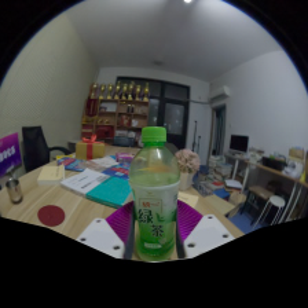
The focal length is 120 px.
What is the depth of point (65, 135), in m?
2.042
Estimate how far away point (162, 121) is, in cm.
343.1
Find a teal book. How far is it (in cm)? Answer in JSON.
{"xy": [110, 190], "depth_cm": 34.9}
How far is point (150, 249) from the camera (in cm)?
11.2
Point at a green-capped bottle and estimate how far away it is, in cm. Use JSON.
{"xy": [154, 195], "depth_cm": 9.9}
